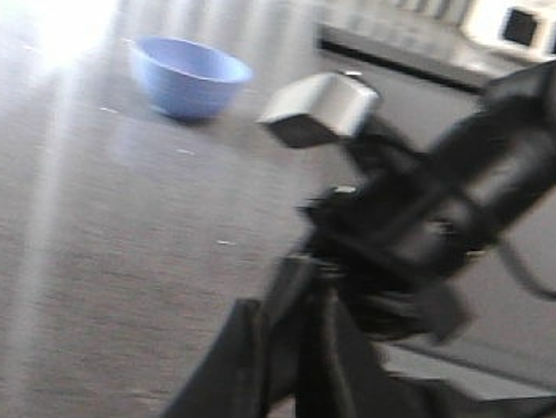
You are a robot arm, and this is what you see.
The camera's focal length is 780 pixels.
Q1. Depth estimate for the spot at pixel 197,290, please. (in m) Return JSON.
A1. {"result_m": 0.638}

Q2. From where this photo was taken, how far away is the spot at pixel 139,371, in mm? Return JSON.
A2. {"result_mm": 536}

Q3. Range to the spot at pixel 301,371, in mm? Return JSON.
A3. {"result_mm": 108}

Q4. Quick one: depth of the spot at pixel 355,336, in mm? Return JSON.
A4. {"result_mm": 99}

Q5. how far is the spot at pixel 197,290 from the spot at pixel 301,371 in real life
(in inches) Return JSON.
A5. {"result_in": 21.1}

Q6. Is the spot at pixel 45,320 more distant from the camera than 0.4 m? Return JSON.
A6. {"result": true}

